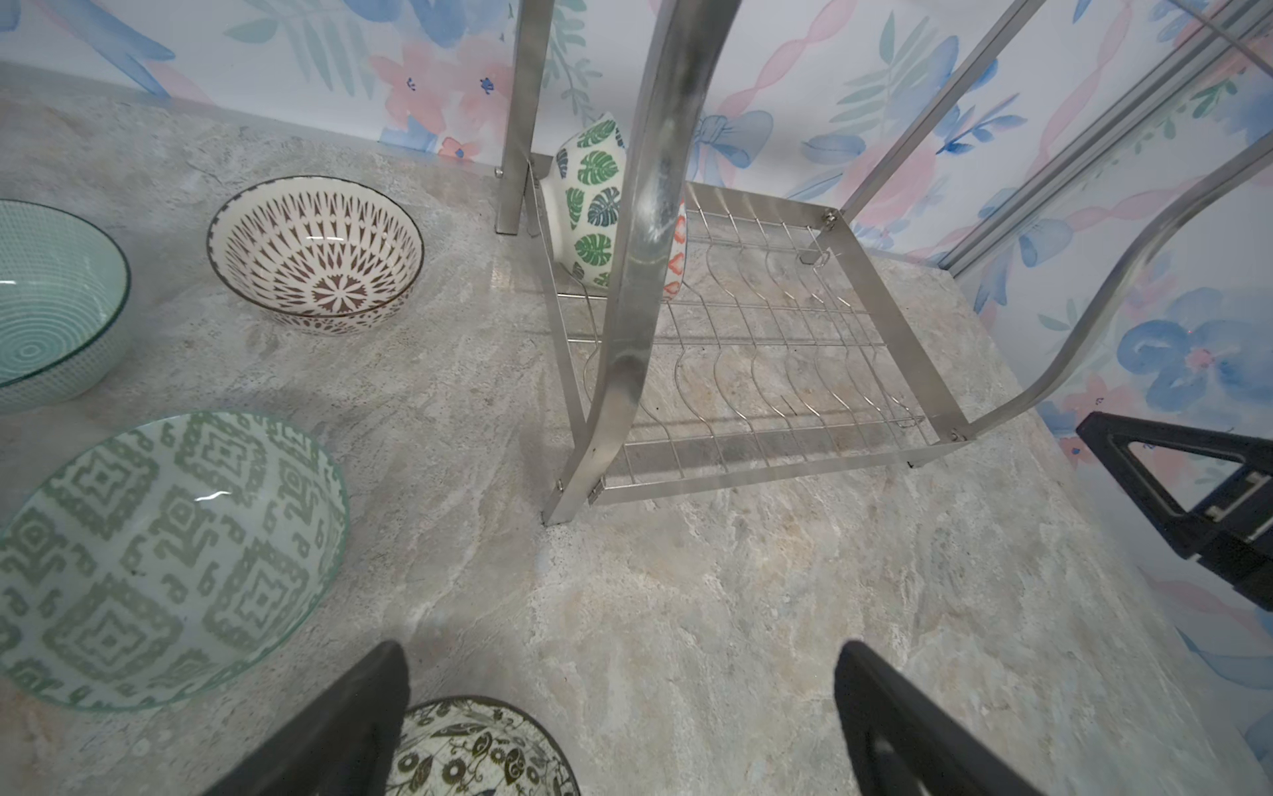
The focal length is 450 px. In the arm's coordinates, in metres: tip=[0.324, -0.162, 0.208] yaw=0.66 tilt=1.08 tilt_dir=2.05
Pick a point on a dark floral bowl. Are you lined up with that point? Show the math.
Dark floral bowl: at (475, 751)
Where the gripper would land if lowered vertically: (508, 702)
Error right in the image ~ -0.016 m
Error up in the image ~ -0.021 m
Image right, in the arm's axes = (cos(yaw), sin(yaw)) = (cos(0.66), sin(0.66)) = (0.790, 0.613)
Image up, in the arm's axes = (-sin(yaw), cos(yaw)) = (-0.613, 0.790)
Move = error right * image right + error up * image up = -0.016 * (0.790, 0.613) + (-0.021) * (-0.613, 0.790) = (0.000, -0.026) m
Goal = tip + move = (0.324, -0.162) + (0.000, -0.026) = (0.324, -0.188) m
Distance to move = sqrt(0.000**2 + (-0.026)**2) = 0.026 m
Lined up (within 0.02 m)? 0.026 >= 0.02, so no
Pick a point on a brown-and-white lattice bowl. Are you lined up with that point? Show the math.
Brown-and-white lattice bowl: at (317, 254)
Where the gripper would land if lowered vertically: (508, 702)
Error right in the image ~ -0.172 m
Error up in the image ~ 0.253 m
Image right, in the arm's axes = (cos(yaw), sin(yaw)) = (cos(0.66), sin(0.66)) = (0.790, 0.613)
Image up, in the arm's axes = (-sin(yaw), cos(yaw)) = (-0.613, 0.790)
Move = error right * image right + error up * image up = -0.172 * (0.790, 0.613) + 0.253 * (-0.613, 0.790) = (-0.291, 0.094) m
Goal = tip + move = (0.324, -0.162) + (-0.291, 0.094) = (0.033, -0.068) m
Distance to move = sqrt((-0.291)**2 + 0.094**2) = 0.306 m
Lined up (within 0.02 m)? 0.306 >= 0.02, so no
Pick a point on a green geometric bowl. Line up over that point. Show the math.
Green geometric bowl: at (158, 558)
Where the gripper would land if lowered vertically: (508, 702)
Error right in the image ~ -0.179 m
Error up in the image ~ 0.055 m
Image right, in the arm's axes = (cos(yaw), sin(yaw)) = (cos(0.66), sin(0.66)) = (0.790, 0.613)
Image up, in the arm's axes = (-sin(yaw), cos(yaw)) = (-0.613, 0.790)
Move = error right * image right + error up * image up = -0.179 * (0.790, 0.613) + 0.055 * (-0.613, 0.790) = (-0.175, -0.066) m
Goal = tip + move = (0.324, -0.162) + (-0.175, -0.066) = (0.149, -0.228) m
Distance to move = sqrt((-0.175)**2 + (-0.066)**2) = 0.187 m
Lined up already (within 0.02 m)? 0.187 >= 0.02, so no
